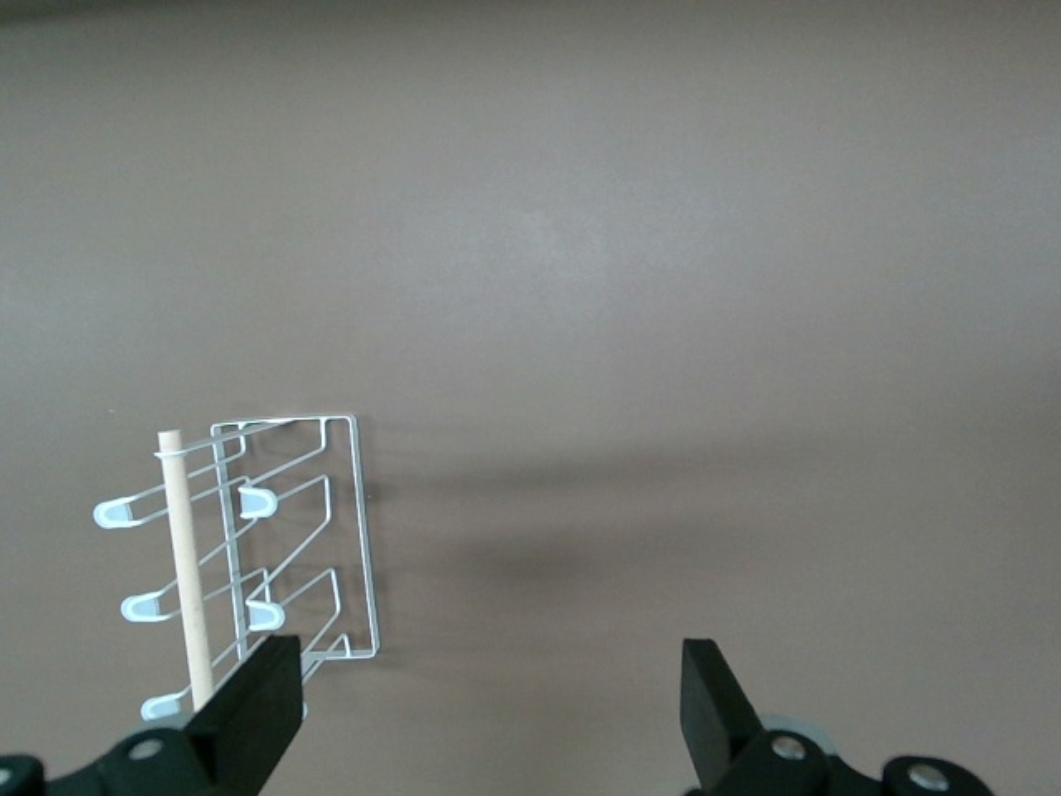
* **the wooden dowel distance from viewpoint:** 41.6 centimetres
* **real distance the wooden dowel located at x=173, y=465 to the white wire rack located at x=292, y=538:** 19.4 centimetres
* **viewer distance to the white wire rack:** 59.1 centimetres
